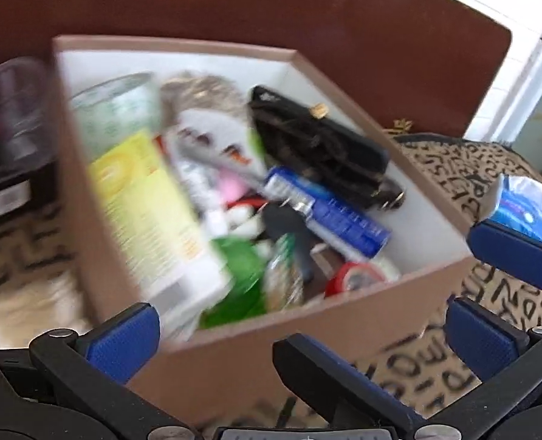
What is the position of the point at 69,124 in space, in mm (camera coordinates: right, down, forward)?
(-133, -61, 273)

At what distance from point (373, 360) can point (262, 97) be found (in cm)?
25.1

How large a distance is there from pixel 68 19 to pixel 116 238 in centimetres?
25.1

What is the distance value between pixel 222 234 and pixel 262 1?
259 mm

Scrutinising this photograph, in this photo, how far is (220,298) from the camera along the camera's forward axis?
24.4 centimetres

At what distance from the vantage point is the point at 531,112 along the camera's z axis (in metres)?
0.98

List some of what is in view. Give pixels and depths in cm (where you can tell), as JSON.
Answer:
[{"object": "yellow-green packet", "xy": [153, 204], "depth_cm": 27.1}, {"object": "black pouch", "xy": [317, 144], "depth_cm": 38.7}, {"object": "brown cardboard box", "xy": [317, 320], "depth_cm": 22.6}, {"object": "blue tissue pack", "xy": [530, 210], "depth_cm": 52.0}, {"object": "blue tube", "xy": [335, 210], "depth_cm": 36.5}, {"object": "red tape roll", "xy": [356, 277]}]

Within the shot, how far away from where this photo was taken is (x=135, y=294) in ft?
0.63

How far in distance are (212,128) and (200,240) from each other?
121 millimetres

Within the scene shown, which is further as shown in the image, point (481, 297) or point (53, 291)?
point (481, 297)

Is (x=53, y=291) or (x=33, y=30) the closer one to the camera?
(x=53, y=291)

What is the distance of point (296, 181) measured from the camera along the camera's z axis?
1.238 ft

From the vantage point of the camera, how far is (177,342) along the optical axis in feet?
0.59

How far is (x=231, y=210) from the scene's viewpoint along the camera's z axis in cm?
34.5

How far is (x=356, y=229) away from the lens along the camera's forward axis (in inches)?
14.03

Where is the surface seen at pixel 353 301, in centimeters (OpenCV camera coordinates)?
(4.3, 4.4, 23.6)

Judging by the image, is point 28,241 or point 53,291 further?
point 28,241

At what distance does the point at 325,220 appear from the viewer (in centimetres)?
35.8
